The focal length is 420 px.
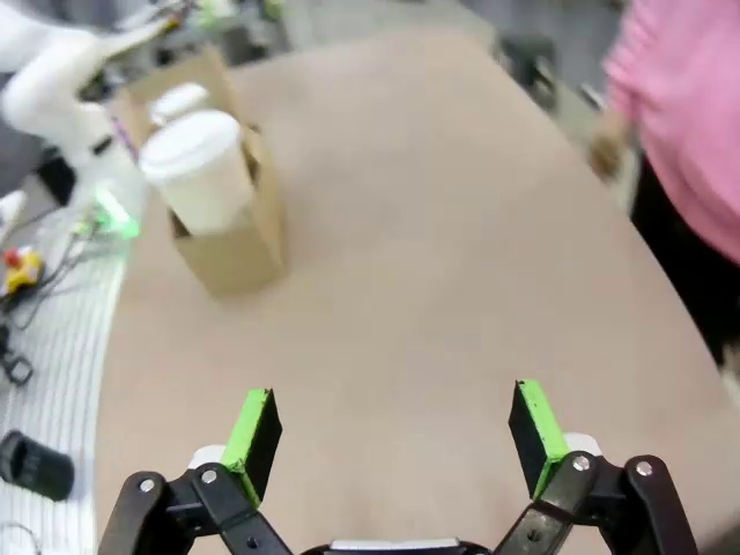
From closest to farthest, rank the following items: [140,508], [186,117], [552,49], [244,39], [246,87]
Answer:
[140,508], [186,117], [246,87], [552,49], [244,39]

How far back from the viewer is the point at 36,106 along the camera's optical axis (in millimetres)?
492

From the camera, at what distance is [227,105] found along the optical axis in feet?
1.196

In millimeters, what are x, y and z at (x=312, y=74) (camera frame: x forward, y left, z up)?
(721, 108, 398)

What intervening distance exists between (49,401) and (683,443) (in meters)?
0.854

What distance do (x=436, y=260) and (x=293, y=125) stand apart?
1.156ft

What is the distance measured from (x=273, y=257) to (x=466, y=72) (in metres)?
0.495

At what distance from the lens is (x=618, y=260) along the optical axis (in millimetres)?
374

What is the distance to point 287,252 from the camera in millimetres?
445

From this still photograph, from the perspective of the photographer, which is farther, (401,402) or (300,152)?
(300,152)

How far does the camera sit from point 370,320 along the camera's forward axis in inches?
14.92

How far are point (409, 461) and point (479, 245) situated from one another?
8.73 inches

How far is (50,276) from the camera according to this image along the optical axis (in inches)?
28.53

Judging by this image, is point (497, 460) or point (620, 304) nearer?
point (497, 460)

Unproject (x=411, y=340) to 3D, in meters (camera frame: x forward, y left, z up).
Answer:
(0.361, -0.035, -0.047)

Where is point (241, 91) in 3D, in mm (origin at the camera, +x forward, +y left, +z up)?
(728, 249, 374)

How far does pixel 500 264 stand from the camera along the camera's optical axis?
0.394m

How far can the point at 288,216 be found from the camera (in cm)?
48.1

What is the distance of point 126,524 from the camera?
0.073 m

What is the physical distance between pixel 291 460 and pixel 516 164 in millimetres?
411

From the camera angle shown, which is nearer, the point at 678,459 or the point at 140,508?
the point at 140,508

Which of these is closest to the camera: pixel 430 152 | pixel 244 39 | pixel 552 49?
pixel 430 152

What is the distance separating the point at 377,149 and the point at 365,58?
1.079ft
